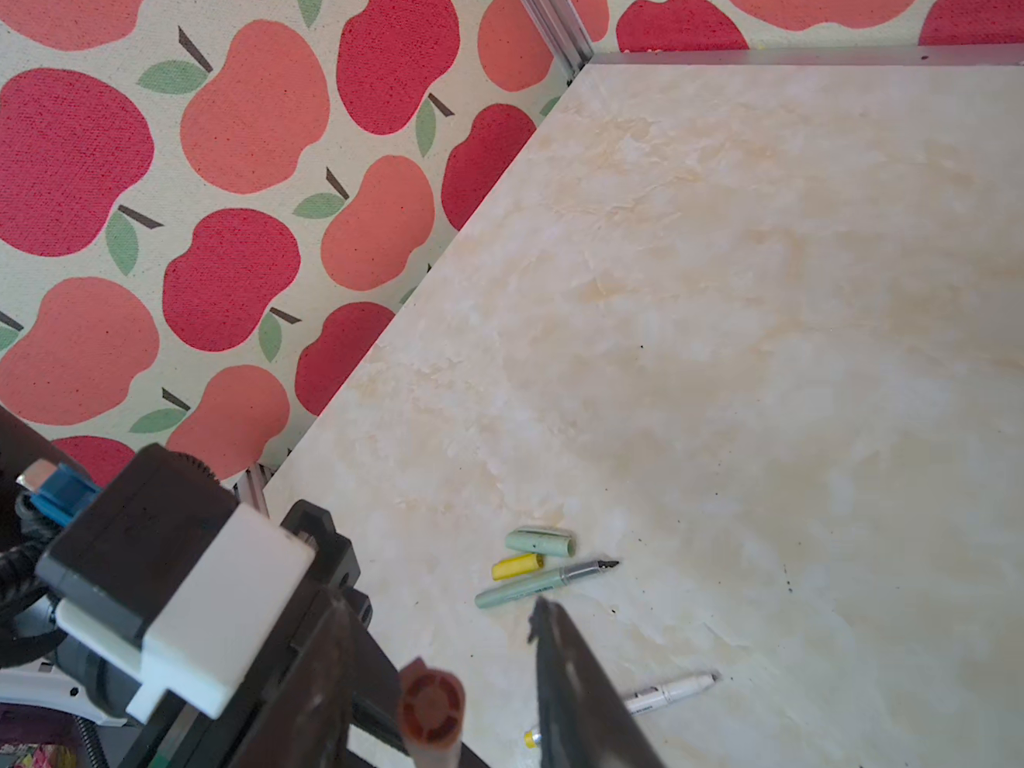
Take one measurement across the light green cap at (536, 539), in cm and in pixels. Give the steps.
True size ≈ 5.5 cm
Edges: (507, 535), (574, 545)
Apparent size = √((574 - 507)² + (545 - 535)²) = 68 px
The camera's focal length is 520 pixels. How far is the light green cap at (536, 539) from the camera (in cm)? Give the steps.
Depth = focal length · true size / apparent size = 520 · 5.5 / 68 = 42.1 cm
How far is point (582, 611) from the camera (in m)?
0.368
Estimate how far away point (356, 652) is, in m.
0.167
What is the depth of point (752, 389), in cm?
36.7
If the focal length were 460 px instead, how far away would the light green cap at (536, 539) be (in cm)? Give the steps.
Depth = focal length · true size / apparent size = 460 · 5.5 / 68 = 37.2 cm
